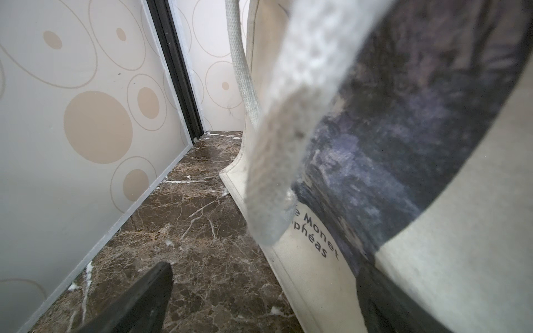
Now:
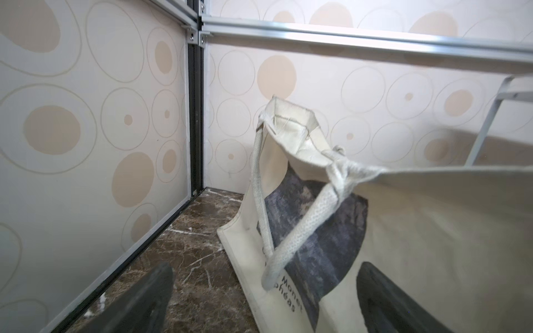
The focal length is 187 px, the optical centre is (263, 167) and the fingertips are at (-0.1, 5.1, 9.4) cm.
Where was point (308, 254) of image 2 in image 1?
[344, 172]
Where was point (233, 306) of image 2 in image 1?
[245, 257]
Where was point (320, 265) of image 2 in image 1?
[369, 186]
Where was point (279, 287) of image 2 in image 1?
[301, 228]
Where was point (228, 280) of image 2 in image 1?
[236, 228]
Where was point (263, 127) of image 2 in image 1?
out of view
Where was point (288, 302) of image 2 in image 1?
[316, 246]
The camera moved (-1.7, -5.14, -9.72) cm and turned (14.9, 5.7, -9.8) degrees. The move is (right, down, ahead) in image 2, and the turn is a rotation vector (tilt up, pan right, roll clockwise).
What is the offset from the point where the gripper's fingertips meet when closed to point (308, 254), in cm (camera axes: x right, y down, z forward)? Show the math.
Same point in image 1: (344, 172)
Lens distortion: small, but non-square pixels can throw off triangulation
Depth ≈ 20.8 cm
Right of the camera ≈ 5.0 cm
Down from the camera ≈ 9.1 cm
Offset = (right, down, depth) − fingertips = (5.0, 9.1, 20.8) − (-0.1, 5.1, 9.4) = (5.1, 4.0, 11.4) cm
Would closing now pinch that exact spot? no
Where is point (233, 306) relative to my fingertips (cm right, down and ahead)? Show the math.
Same point in image 1: (245, 257)
Lens distortion: small
With the camera's turn undone = (245, 257) rotated by (-14.9, -5.7, 9.8) degrees = (198, 322)
Shift in x = 198 − 233 = -35 px
Pixels from centre = 198 − 263 = -65 px
Depth = (focal length × move right − pixels from centre × move ahead) / shift = (187 × (-1.7) − (-65) × (-9.72)) / (-35) = (-317.9 − 631.8) / (-35) = -949.7 / (-35) = 27.1 cm
Right of the camera ≈ -4.3 cm
Down from the camera ≈ 18.9 cm
Offset = (right, down, depth) − fingertips = (-4.3, 18.9, 27.1) − (-0.1, 5.1, 9.4) = (-4.2, 13.8, 17.7) cm
Would closing now pinch that exact spot? no
